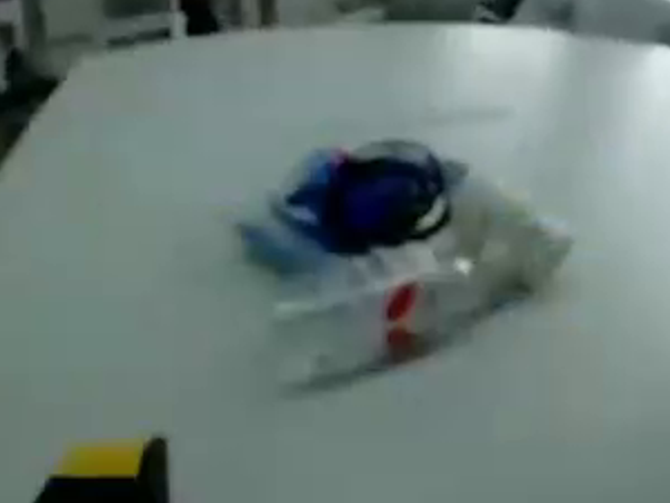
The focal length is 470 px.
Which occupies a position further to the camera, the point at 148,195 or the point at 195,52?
the point at 195,52

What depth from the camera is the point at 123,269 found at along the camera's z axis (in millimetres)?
376

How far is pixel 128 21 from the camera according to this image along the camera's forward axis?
203.0 centimetres

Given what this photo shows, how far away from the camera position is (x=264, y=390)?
0.29 metres

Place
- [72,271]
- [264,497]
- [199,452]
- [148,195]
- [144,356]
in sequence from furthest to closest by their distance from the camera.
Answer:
[148,195] → [72,271] → [144,356] → [199,452] → [264,497]

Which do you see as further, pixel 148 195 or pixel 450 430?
pixel 148 195

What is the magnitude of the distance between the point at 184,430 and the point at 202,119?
455 millimetres

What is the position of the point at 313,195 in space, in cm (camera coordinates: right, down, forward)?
(-1.9, -4.7, 40.3)

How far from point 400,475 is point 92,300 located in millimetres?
268

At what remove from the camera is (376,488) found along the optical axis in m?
0.23

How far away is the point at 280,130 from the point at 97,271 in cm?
29.6

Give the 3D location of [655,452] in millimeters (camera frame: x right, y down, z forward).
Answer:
(194, 130, 228)

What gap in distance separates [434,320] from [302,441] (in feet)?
0.38

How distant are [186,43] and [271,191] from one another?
699 mm

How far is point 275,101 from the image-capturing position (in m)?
0.66

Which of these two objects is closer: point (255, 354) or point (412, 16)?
point (255, 354)

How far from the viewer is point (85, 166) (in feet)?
1.71

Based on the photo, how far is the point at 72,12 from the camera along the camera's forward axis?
280.9 cm

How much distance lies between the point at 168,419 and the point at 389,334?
151 millimetres

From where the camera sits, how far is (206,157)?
52.5 cm

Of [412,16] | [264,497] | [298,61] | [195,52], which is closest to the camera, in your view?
[264,497]

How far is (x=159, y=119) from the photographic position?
61.6 cm

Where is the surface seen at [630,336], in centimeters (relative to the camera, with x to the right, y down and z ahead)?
(22.3, 6.7, 30.7)
